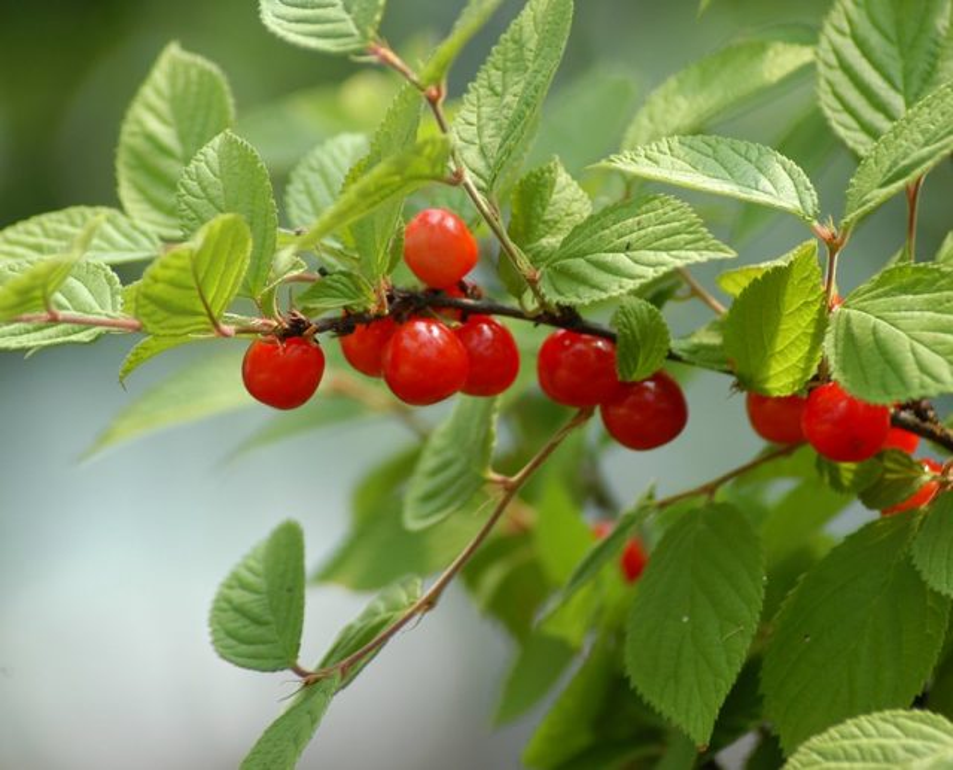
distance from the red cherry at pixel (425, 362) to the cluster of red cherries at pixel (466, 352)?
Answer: 0.6in
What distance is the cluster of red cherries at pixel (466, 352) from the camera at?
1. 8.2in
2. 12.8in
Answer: 2
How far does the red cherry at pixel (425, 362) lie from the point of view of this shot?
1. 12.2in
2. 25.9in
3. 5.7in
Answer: 1
